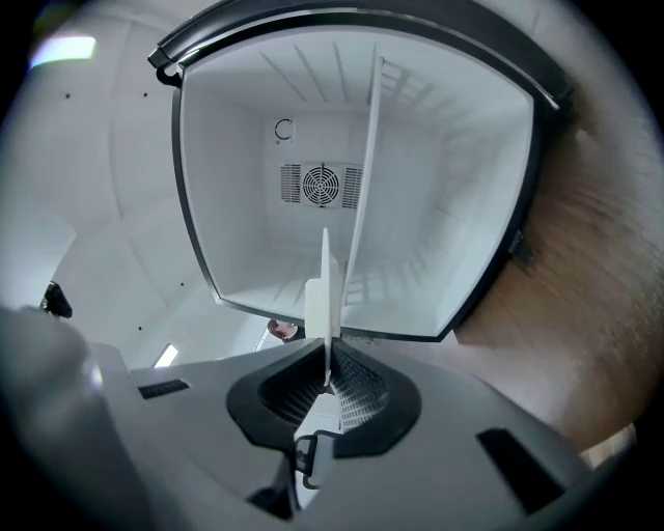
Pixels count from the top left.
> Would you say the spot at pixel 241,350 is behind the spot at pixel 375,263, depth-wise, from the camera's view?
yes
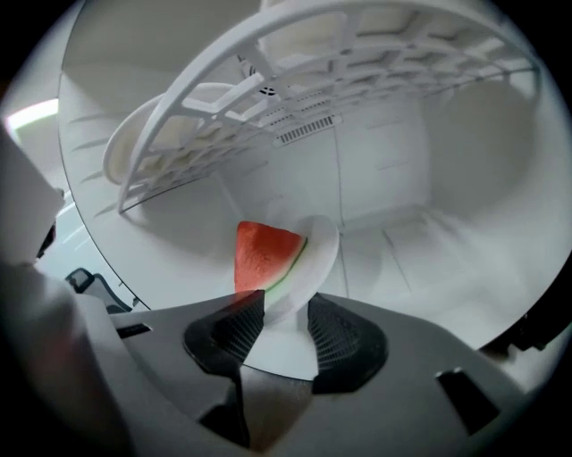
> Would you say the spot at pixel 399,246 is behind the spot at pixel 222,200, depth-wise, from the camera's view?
no
